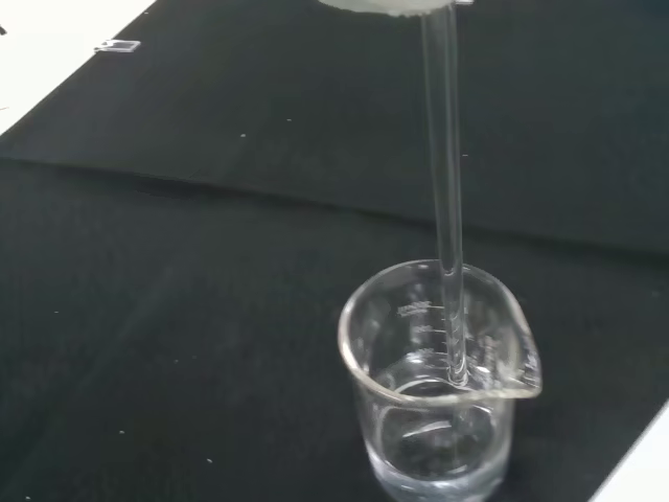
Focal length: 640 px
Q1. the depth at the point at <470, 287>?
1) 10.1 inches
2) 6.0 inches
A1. 1) 10.1 inches

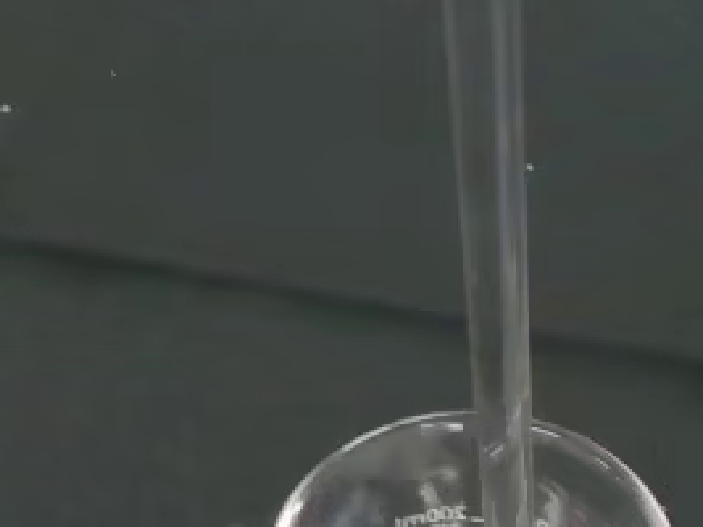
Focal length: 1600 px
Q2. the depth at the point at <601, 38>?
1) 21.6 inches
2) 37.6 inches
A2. 1) 21.6 inches

